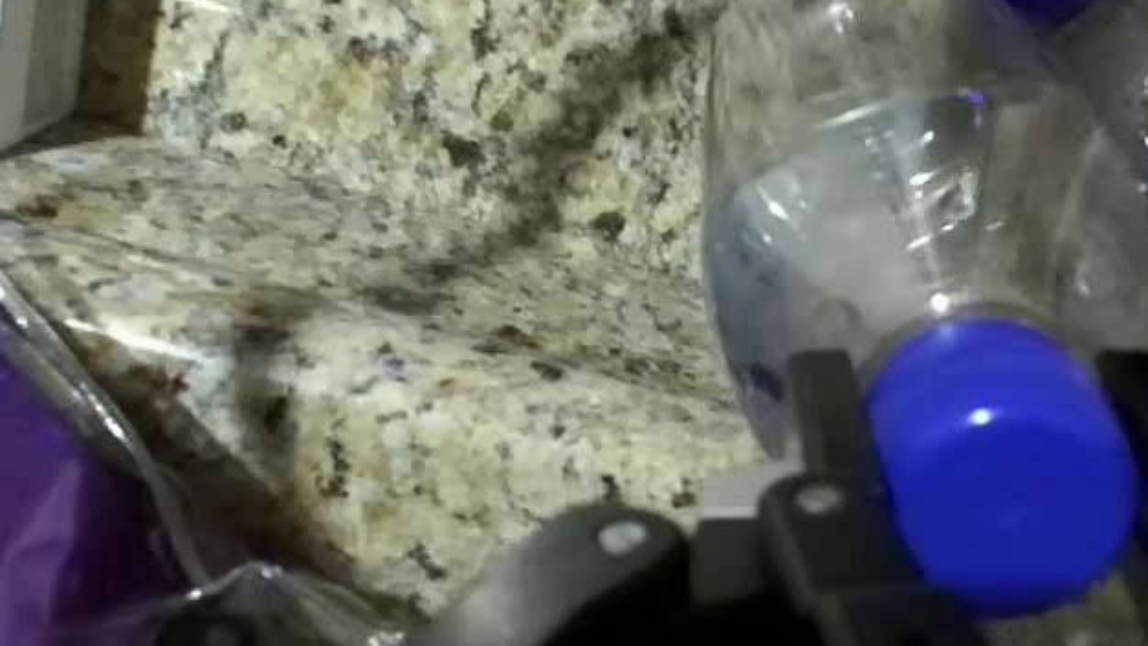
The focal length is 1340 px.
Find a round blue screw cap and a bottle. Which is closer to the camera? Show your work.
Round blue screw cap: at (1005, 450), depth ≈ 14.0 cm
Bottle: at (925, 230), depth ≈ 17.2 cm
Comparison: 14.0 < 17.2
Closer: round blue screw cap
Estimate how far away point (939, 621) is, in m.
0.101
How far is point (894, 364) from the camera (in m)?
0.156
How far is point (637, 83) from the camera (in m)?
0.331
